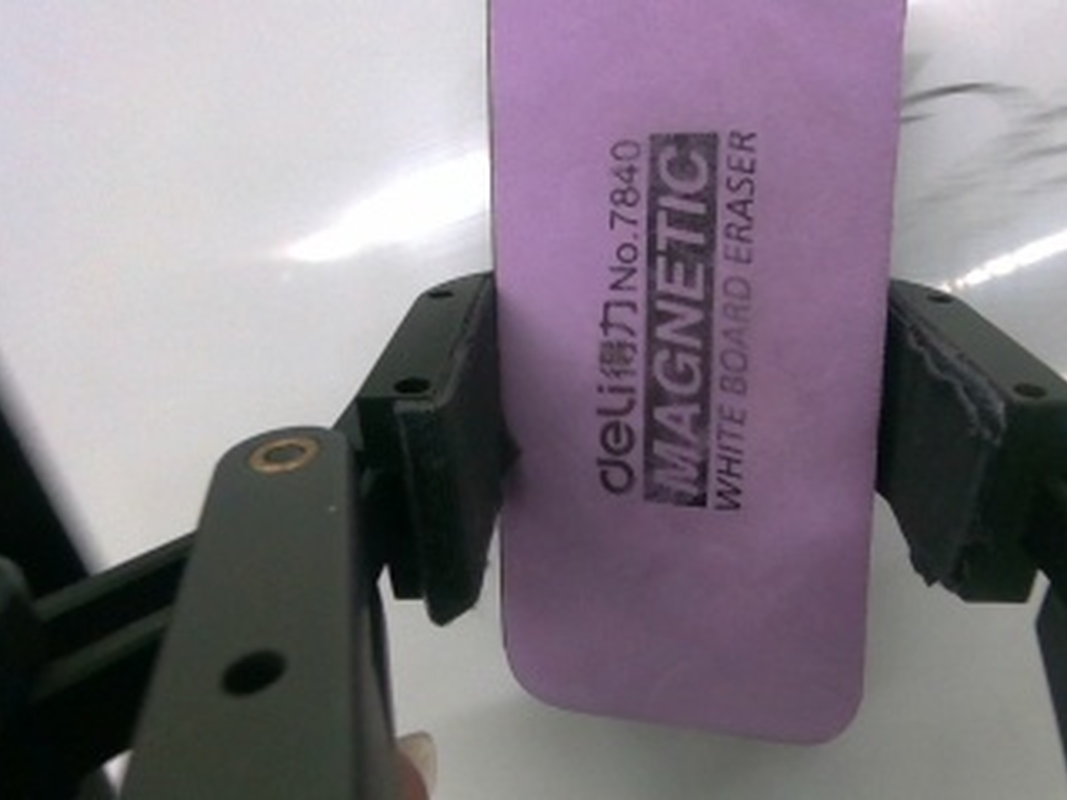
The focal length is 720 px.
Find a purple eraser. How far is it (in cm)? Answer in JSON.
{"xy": [698, 115], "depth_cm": 9.4}
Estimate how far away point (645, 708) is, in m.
0.110
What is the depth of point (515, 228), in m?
0.102
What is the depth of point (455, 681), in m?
0.192
